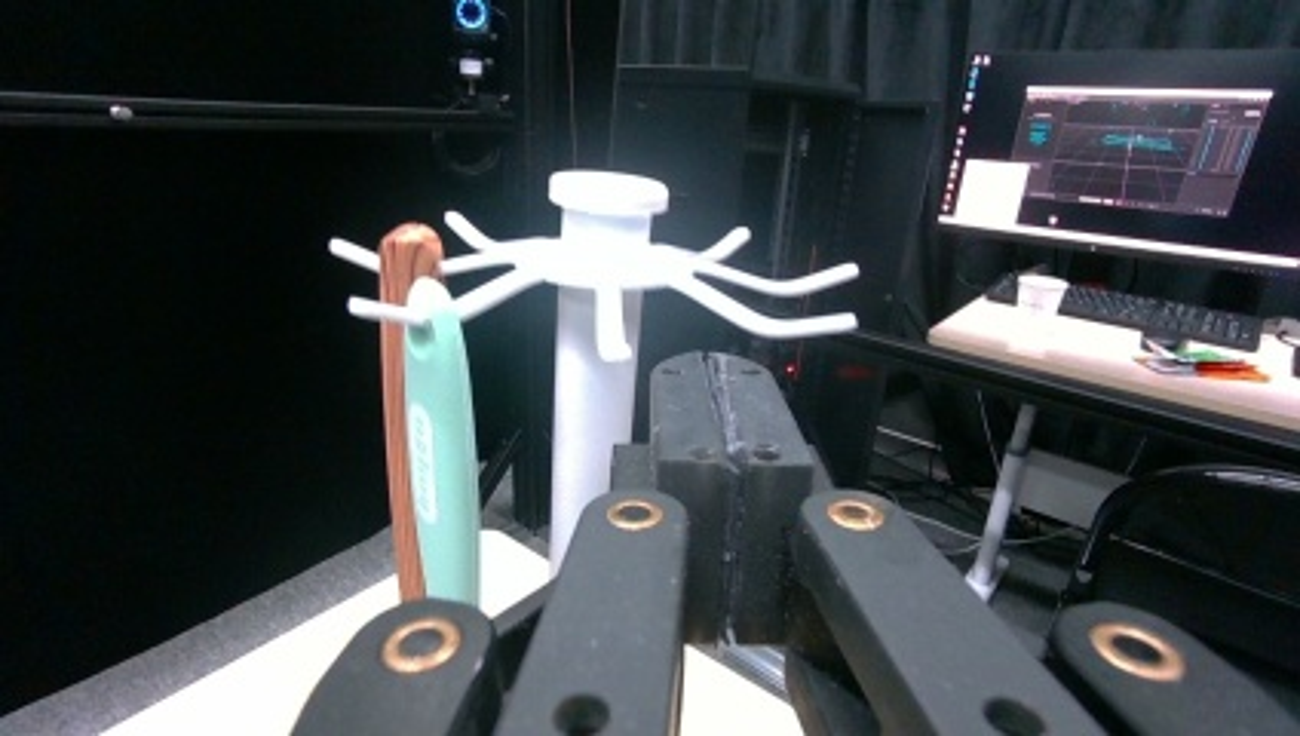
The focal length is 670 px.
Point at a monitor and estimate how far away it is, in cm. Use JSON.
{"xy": [1126, 157], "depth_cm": 124.9}
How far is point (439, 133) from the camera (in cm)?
138.4
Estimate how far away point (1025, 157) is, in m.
1.343
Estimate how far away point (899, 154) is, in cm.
156.9
